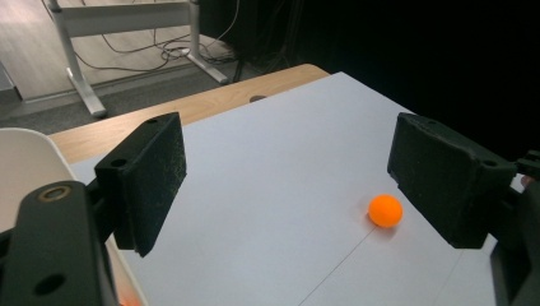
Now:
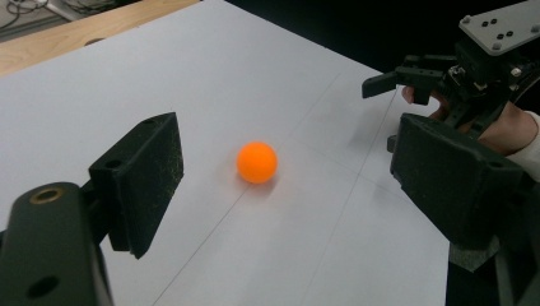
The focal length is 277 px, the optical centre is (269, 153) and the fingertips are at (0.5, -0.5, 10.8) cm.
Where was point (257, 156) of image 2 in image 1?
[386, 206]
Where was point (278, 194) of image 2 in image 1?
[400, 238]
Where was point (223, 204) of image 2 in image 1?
[355, 237]
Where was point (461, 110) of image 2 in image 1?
out of view
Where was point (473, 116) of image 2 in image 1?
out of view
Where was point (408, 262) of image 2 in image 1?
out of view
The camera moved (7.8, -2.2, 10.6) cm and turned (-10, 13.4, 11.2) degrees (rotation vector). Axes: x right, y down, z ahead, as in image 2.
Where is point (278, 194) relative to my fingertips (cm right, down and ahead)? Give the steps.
Same point in image 1: (400, 238)
Lens distortion: small
Corrected for the turn = (400, 238) rotated by (10, -13.4, -11.2) degrees = (333, 165)
Shift in x = 333 - 278 = 55 px
Pixels from centre = 333 - 269 = 64 px
Depth = (focal length * move right - pixels from centre * move ahead) / shift = (277 * 7.8 - 64 * 10.6) / 55 = (2160.6 - 678.4) / 55 = 1482.2 / 55 = 26.9 cm
Right of the camera = (x - centre x) * depth / focal length = (278 - 269) * 26.9 / 277 = 0.9 cm
Down from the camera = (y - centre y) * depth / focal length = (194 - 153) * 26.9 / 277 = 4.0 cm
From the fingertips = (right, down, depth) - fingertips = (0.9, 4.0, 26.9) - (0.5, -0.5, 10.8) = (0.4, 4.5, 16.1) cm
Between the fingers? no
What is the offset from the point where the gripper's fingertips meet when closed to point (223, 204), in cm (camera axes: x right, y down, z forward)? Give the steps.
Same point in image 1: (355, 237)
Lens distortion: small
Corrected for the turn = (355, 237) rotated by (10, -13.4, -11.2) degrees = (295, 173)
Shift in x = 295 - 223 = 72 px
Pixels from centre = 295 - 269 = 26 px
Depth = (focal length * move right - pixels from centre * move ahead) / shift = (277 * 7.8 - 26 * 10.6) / 72 = (2160.6 - 275.6) / 72 = 1885 / 72 = 26.2 cm
Right of the camera = (x - centre x) * depth / focal length = (223 - 269) * 26.2 / 277 = -4.4 cm
Down from the camera = (y - centre y) * depth / focal length = (204 - 153) * 26.2 / 277 = 4.8 cm
From the fingertips = (right, down, depth) - fingertips = (-4.4, 4.8, 26.2) - (0.5, -0.5, 10.8) = (-4.9, 5.3, 15.4) cm
Between the fingers? no
